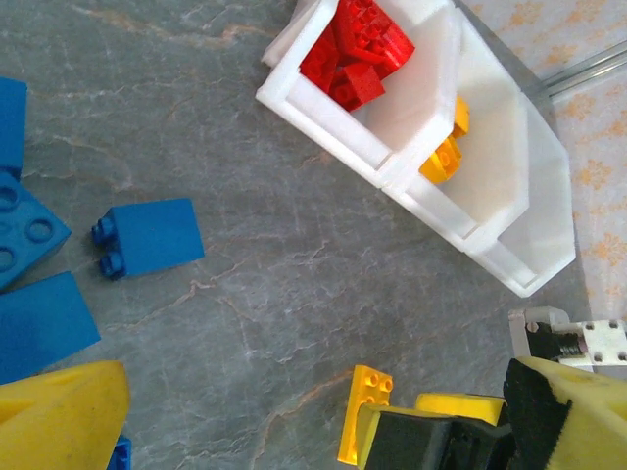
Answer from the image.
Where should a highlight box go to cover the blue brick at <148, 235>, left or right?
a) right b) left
b)
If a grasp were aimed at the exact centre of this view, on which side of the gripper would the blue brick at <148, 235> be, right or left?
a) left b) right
a)
